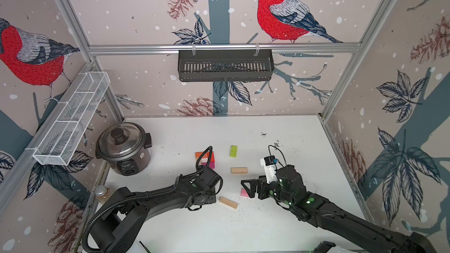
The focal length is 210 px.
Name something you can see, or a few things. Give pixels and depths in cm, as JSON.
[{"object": "green block", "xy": [233, 149], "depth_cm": 109.0}, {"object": "glass spice jar", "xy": [100, 190], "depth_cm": 84.0}]
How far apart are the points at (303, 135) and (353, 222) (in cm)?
68.0
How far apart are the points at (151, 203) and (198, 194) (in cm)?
18.3
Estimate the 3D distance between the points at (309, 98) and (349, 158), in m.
0.374
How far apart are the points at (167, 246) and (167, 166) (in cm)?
35.1
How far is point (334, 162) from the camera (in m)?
1.046
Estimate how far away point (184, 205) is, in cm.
61.7
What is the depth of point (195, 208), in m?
0.716
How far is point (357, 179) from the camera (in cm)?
100.0
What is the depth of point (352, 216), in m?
0.532
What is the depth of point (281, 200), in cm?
69.1
